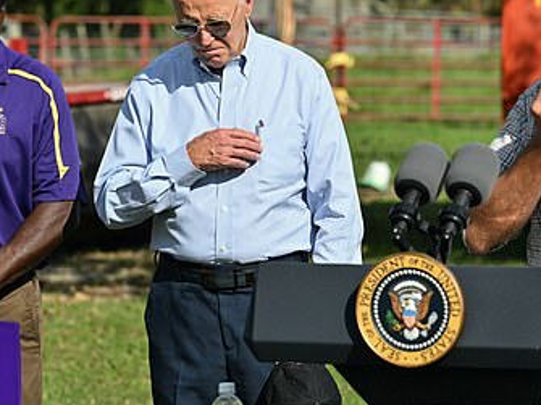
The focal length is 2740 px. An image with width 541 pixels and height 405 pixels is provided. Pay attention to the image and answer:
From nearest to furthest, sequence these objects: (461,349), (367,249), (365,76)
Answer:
(461,349) → (367,249) → (365,76)

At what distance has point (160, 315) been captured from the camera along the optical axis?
7544mm

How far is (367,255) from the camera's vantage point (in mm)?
21503

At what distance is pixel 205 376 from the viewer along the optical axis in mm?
7495

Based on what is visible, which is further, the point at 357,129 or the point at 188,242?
the point at 357,129

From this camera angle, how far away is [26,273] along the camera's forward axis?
7648mm

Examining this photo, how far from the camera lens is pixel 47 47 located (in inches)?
1729

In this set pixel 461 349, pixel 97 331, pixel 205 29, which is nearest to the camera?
pixel 461 349

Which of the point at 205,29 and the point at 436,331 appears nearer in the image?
the point at 436,331

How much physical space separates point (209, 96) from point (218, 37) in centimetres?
22

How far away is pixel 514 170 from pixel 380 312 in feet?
3.33

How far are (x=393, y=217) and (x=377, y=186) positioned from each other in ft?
73.8

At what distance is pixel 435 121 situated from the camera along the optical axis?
1823 inches

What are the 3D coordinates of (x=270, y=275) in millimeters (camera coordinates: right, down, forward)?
(0, 137, 5149)

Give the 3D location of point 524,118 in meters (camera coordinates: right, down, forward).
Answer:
(0.58, -0.19, 6.28)

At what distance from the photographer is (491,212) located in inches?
235

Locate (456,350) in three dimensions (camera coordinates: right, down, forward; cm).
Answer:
(33, 27, 489)

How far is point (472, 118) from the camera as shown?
1809 inches

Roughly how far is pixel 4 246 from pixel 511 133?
1816mm

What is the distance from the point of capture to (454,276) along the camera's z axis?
4.88 m

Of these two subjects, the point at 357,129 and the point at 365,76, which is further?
the point at 365,76

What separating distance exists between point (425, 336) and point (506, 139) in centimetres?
144

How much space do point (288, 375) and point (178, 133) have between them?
0.90 metres
